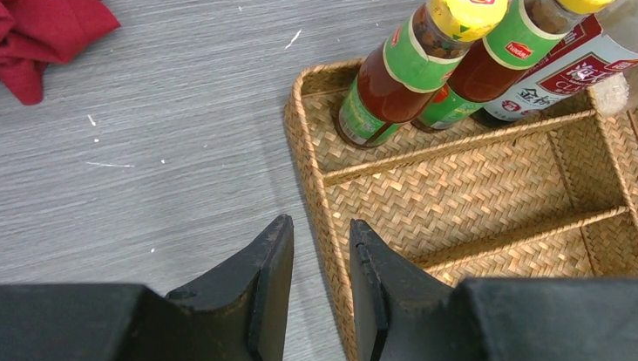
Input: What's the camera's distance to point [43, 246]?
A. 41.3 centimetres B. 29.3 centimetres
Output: B.
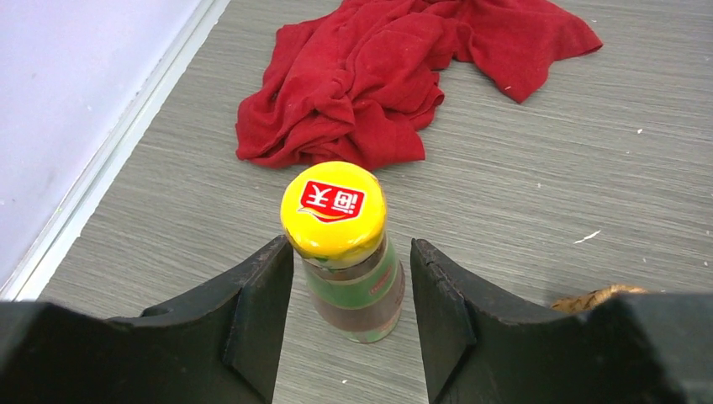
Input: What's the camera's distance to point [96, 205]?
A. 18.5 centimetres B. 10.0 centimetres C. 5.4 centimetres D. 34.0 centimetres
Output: D.
